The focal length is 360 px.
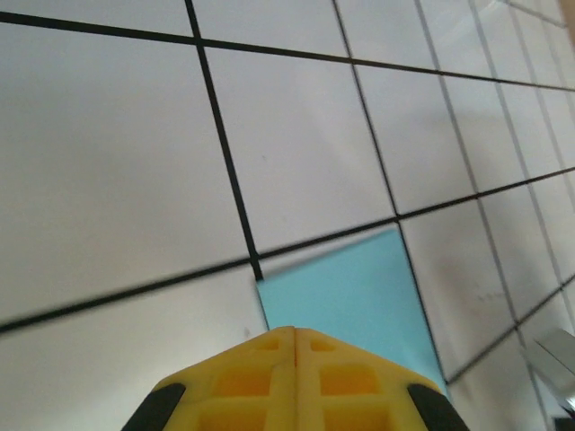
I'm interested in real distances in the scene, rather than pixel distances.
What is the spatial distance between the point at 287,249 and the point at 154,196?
6.1 centimetres

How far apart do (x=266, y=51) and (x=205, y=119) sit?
0.185 feet

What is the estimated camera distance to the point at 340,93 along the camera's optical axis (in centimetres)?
20.4

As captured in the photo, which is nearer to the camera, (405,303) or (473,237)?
(405,303)

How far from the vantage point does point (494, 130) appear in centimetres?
30.8

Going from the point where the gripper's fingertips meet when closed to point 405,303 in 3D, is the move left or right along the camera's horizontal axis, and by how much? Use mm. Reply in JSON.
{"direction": "right", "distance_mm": 65}

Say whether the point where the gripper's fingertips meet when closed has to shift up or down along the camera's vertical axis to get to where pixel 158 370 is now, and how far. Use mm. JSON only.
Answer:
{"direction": "down", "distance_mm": 18}

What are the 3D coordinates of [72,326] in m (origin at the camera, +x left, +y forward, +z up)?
(0.067, 0.111, -0.034)

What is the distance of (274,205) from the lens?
163 millimetres

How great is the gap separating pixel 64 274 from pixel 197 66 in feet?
0.327

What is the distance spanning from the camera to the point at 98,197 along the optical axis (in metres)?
0.122

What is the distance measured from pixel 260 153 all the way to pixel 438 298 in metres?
0.141

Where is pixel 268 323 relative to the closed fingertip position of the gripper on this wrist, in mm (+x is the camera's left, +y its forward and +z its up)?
(9, 55, -10)

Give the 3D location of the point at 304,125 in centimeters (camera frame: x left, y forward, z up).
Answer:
(-0.9, 18.3, 4.8)

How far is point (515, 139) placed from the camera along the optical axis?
329mm

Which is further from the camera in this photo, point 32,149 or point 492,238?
point 492,238

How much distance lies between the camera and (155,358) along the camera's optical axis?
12.2 cm

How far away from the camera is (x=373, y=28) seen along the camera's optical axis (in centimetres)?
23.7

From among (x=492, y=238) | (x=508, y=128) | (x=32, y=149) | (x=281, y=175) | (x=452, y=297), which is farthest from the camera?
(x=508, y=128)

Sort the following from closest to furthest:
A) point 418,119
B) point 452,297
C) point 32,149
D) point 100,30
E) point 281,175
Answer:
point 32,149 < point 100,30 < point 281,175 < point 452,297 < point 418,119

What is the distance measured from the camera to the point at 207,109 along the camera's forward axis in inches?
6.06

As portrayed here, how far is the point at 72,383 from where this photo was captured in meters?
0.108

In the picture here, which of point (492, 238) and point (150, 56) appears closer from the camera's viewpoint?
point (150, 56)

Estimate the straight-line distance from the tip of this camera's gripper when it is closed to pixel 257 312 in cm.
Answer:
5.5

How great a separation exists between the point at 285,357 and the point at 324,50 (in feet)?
0.598

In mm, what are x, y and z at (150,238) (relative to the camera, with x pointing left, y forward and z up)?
(49, 129, -8)

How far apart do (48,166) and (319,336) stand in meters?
0.102
